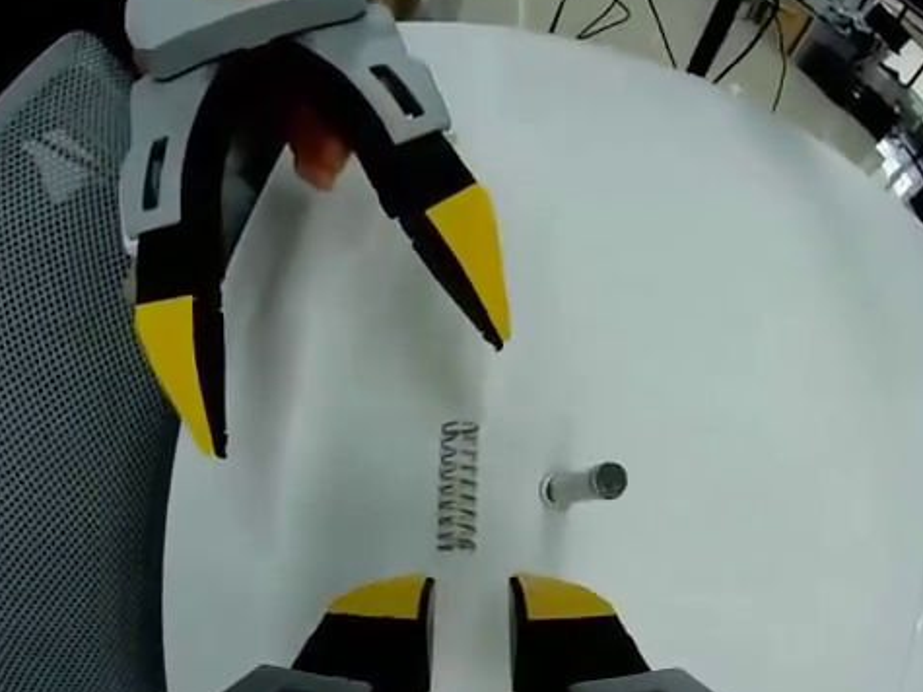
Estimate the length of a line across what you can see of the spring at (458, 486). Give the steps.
Real size ~ 5.4 cm
Edges: (456, 551), (460, 423)
Size in the image = sqrt((460 - 456)**2 + (551 - 423)**2) = 128 px
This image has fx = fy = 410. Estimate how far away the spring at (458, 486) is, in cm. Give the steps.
Distance from the camera = focal length * real size / size in the image = 410 * 5.4 / 128 = 17.3 cm
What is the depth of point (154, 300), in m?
0.09
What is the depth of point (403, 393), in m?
0.18
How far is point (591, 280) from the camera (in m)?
0.20
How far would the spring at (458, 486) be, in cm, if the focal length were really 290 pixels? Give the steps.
Distance from the camera = focal length * real size / size in the image = 290 * 5.4 / 128 = 12.2 cm
